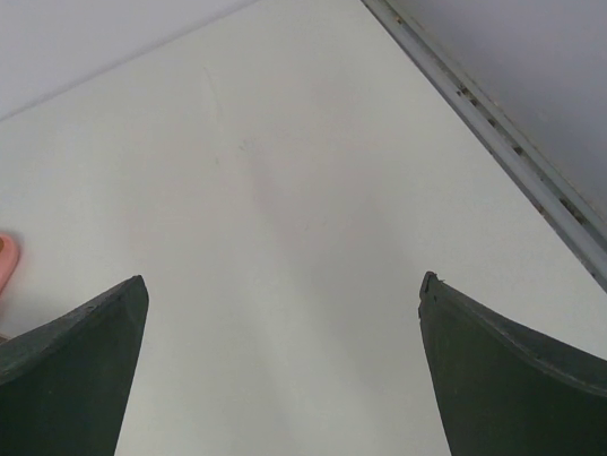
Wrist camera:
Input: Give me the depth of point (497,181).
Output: 0.449 m
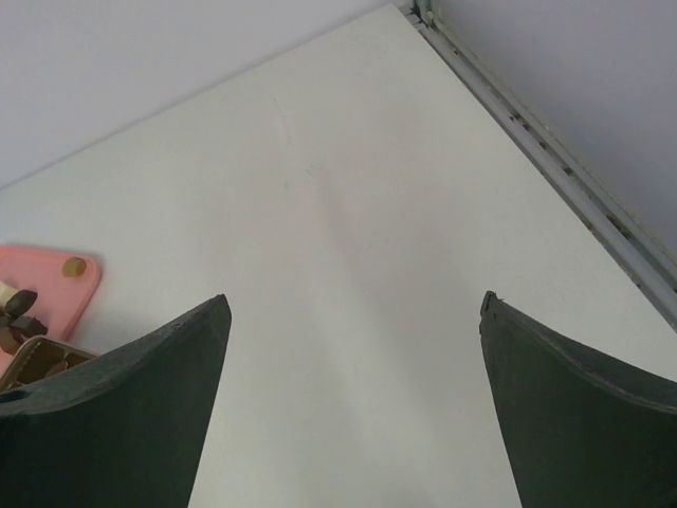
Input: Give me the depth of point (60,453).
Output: 0.066 m
